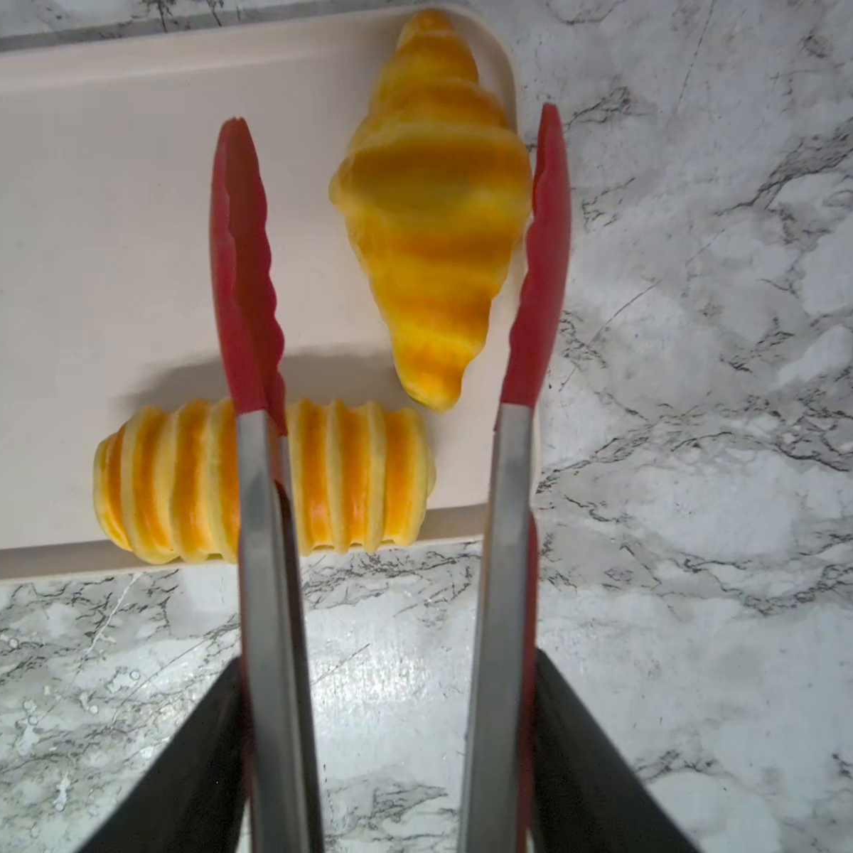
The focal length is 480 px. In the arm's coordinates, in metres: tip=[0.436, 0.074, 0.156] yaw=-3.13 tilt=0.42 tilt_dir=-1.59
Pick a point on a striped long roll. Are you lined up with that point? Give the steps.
Striped long roll: at (176, 487)
Spot straight below the gripper: (383, 533)
Gap right in the image ≈ -0.084 m
Gap up in the image ≈ 0.017 m
Image right, in the arm's axes = (cos(yaw), sin(yaw)) = (cos(-3.13), sin(-3.13)) = (-1.000, -0.012)
Image up, in the arm's axes = (-sin(yaw), cos(yaw)) = (0.012, -1.000)
Move = gap right × image right + gap up × image up = -0.084 × (-1.000, -0.012) + 0.017 × (0.012, -1.000) = (0.084, -0.016) m
Target = tip + move = (0.436, 0.074) + (0.084, -0.016) = (0.520, 0.058) m
Distance to move = √(0.084² + (-0.016)²) = 0.086 m
Lined up (within 0.02 m)? 0.086 ≥ 0.02, so no
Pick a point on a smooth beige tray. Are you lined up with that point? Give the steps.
Smooth beige tray: at (14, 184)
Spot straight below the gripper: (383, 533)
Gap right in the image ≈ -0.173 m
Gap up in the image ≈ 0.143 m
Image right, in the arm's axes = (cos(yaw), sin(yaw)) = (cos(-3.13), sin(-3.13)) = (-1.000, -0.012)
Image up, in the arm's axes = (-sin(yaw), cos(yaw)) = (0.012, -1.000)
Move = gap right × image right + gap up × image up = -0.173 × (-1.000, -0.012) + 0.143 × (0.012, -1.000) = (0.175, -0.141) m
Target = tip + move = (0.436, 0.074) + (0.175, -0.141) = (0.611, -0.067) m
Distance to move = √(0.175² + (-0.141)²) = 0.225 m
Lined up (within 0.02 m)? 0.225 ≥ 0.02, so no
